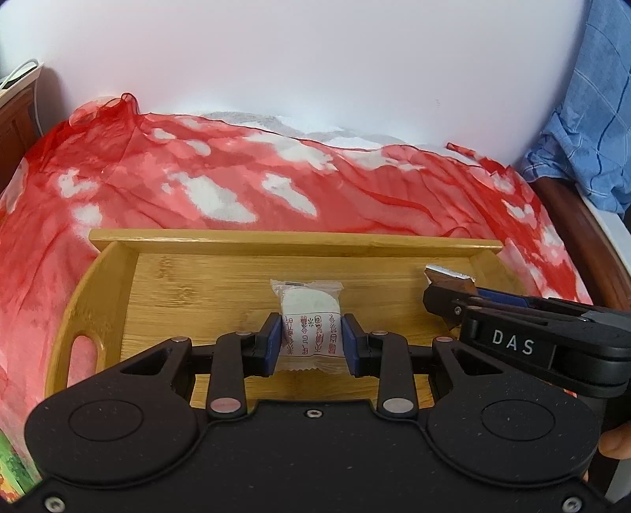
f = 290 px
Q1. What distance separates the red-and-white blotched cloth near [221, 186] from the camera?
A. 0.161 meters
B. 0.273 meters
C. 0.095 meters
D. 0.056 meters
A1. B. 0.273 meters

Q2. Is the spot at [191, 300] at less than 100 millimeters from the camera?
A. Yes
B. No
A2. B. No

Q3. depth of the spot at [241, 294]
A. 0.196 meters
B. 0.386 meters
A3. A. 0.196 meters

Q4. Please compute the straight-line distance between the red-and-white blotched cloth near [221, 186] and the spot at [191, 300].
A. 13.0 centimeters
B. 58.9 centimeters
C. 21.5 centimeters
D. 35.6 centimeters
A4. A. 13.0 centimeters

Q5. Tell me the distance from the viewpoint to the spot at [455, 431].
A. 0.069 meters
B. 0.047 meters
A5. B. 0.047 meters

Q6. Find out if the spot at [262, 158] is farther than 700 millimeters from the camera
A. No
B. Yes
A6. A. No

